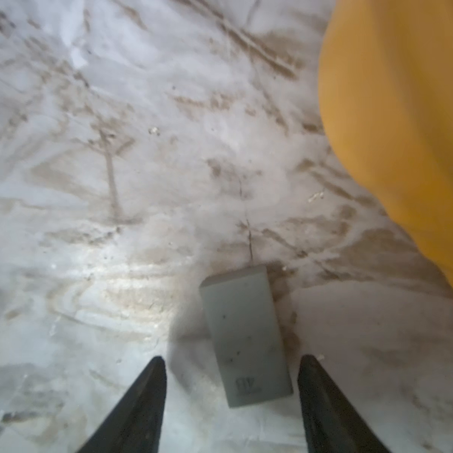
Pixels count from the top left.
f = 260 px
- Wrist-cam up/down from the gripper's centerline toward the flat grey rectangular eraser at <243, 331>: up
